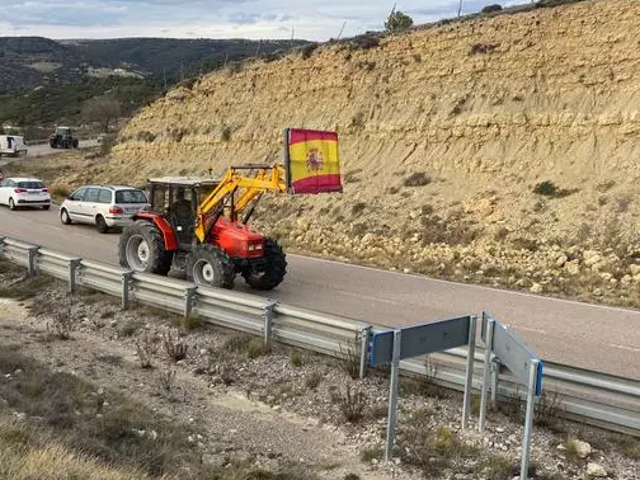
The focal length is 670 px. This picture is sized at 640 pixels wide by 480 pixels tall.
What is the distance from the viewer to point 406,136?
24832 mm

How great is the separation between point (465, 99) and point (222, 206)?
43.7ft

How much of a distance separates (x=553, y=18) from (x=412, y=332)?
19.1m

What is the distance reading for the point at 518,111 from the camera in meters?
22.1

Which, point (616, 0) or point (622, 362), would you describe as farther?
point (616, 0)

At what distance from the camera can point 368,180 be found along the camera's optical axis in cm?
2417

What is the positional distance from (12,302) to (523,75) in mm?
17370

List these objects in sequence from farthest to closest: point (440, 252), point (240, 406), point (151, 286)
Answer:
1. point (440, 252)
2. point (151, 286)
3. point (240, 406)

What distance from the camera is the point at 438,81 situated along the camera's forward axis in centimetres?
2508

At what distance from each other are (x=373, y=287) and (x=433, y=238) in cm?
536

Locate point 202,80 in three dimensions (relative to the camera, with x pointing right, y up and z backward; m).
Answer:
(-6.50, 8.82, -36.51)

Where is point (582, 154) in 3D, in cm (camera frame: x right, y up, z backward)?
(772, 254, -2014)

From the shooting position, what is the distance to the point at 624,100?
796 inches

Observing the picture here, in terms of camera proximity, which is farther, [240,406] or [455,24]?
[455,24]

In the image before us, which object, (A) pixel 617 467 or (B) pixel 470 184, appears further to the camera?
(B) pixel 470 184

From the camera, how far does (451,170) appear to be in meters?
22.5

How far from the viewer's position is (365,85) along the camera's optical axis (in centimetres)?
2767

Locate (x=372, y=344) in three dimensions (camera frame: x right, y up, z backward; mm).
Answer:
(511, -1022, -6619)

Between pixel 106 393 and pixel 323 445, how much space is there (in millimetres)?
3024

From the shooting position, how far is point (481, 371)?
8271mm

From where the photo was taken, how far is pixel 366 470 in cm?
700

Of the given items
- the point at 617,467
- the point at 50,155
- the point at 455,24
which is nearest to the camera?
the point at 617,467

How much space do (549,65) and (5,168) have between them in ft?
123
